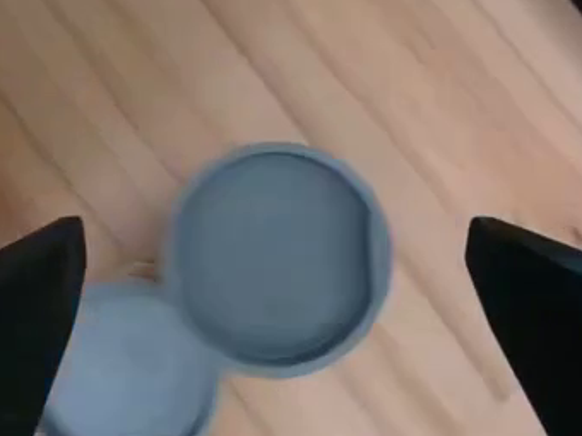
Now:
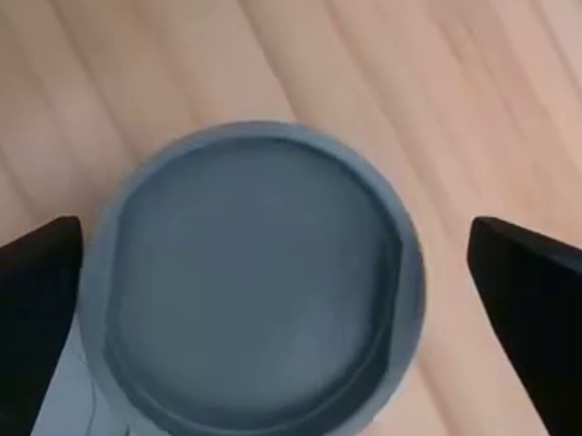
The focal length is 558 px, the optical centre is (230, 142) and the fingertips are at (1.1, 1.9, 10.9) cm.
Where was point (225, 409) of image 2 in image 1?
[263, 345]
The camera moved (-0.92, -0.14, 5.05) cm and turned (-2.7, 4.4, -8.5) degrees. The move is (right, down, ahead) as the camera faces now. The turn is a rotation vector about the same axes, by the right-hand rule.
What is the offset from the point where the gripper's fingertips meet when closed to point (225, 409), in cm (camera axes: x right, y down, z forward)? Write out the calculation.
In image 1: (263, 345)
Lens distortion: small
Corrected for the turn = (263, 345) rotated by (2.7, -4.4, 8.5) degrees = (192, 315)
Disparity in y = 315 - 409 = -94 px
Pixels from centre = 315 - 142 = 173 px
Depth = (focal length * move down - pixels from centre * move ahead) / disparity = (558 * (-0.14) - 173 * 5.05) / (-94) = (-78.12 - 873.65) / (-94) = -951.77 / (-94) = 10.1 cm
Right of the camera = (x - centre x) * depth / focal length = (225 - 230) * 10.1 / 558 = -0.1 cm
Down from the camera = (y - centre y) * depth / focal length = (409 - 142) * 10.1 / 558 = 4.8 cm
Offset = (right, down, depth) - fingertips = (-0.1, 4.8, 10.1) - (1.1, 1.9, 10.9) = (-1.2, 2.9, -0.8) cm
Between the fingers? no
